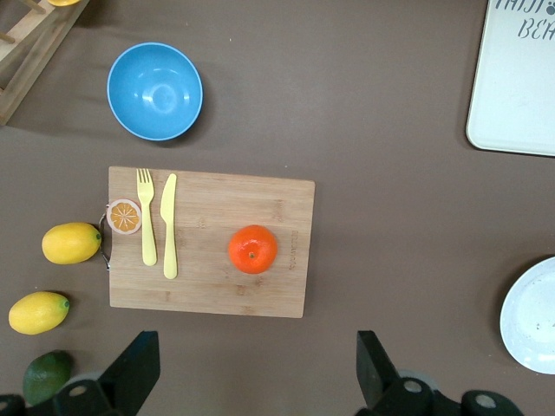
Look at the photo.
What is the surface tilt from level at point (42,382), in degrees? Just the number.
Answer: 14
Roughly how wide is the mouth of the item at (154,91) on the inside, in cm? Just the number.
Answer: 12.7
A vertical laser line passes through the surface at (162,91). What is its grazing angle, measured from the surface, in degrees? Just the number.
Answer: 85
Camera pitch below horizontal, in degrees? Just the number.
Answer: 82
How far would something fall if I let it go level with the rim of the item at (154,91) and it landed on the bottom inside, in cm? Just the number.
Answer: 3.8
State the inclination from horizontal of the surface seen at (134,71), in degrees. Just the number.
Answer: 45
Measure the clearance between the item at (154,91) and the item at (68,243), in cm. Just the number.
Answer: 16.1
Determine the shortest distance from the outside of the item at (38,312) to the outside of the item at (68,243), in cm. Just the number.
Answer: 6.3
